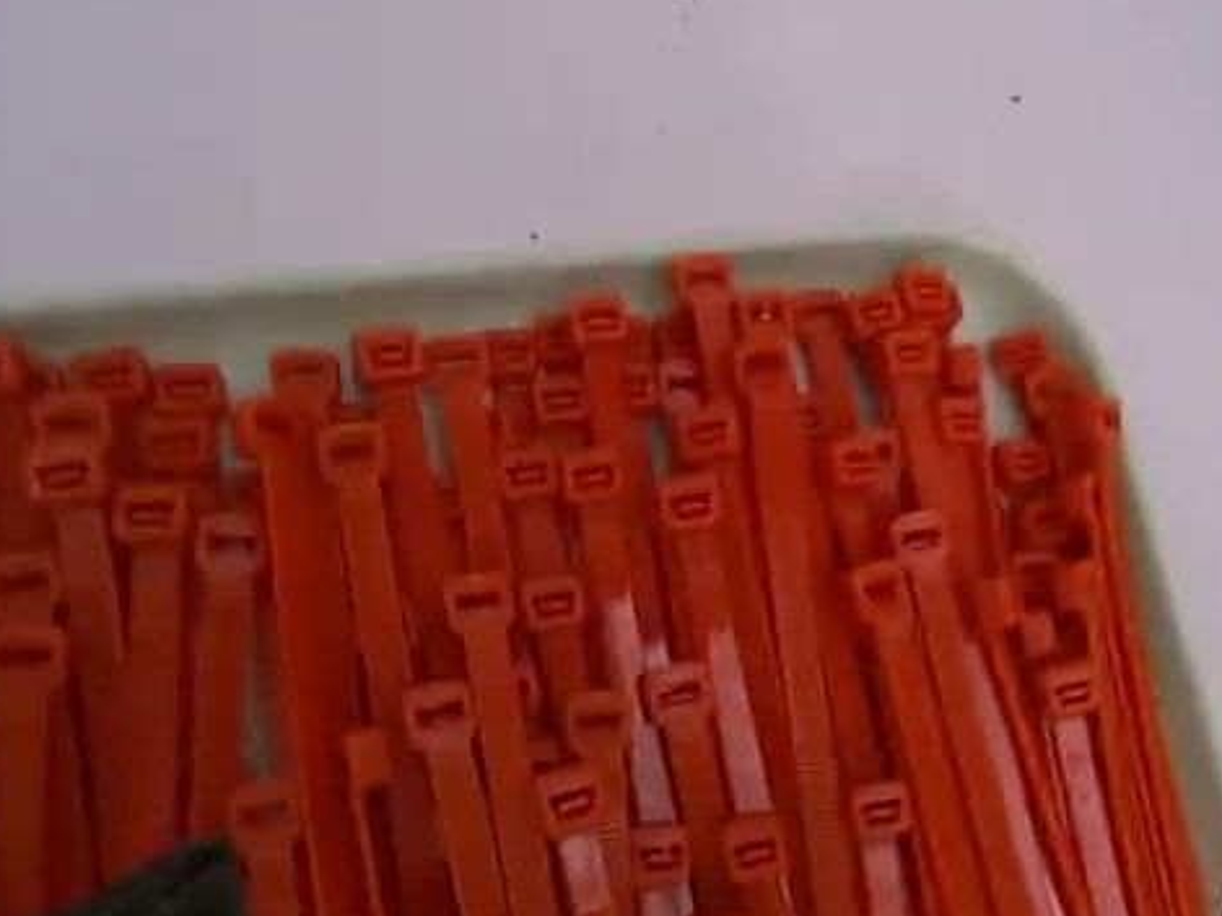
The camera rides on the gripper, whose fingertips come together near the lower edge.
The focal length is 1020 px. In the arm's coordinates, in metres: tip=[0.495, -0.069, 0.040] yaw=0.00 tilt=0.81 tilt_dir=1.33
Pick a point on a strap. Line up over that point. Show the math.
Strap: at (260, 808)
Going straight down, the gripper lands at: (654, 877)
Error right in the image ≈ -0.052 m
Error up in the image ≈ 0.009 m
Image right, in the arm's axes = (cos(yaw), sin(yaw)) = (cos(0.00), sin(0.00)) = (1.000, 0.000)
Image up, in the arm's axes = (-sin(yaw), cos(yaw)) = (0.000, 1.000)
Move = error right × image right + error up × image up = -0.052 × (1.000, 0.000) + 0.009 × (0.000, 1.000) = (-0.052, 0.009) m
Target = tip + move = (0.495, -0.069) + (-0.052, 0.009) = (0.443, -0.060) m
Length of the move = √((-0.052)² + 0.009²) = 0.053 m
Already lined up (within 0.02 m)? 0.053 ≥ 0.02, so no
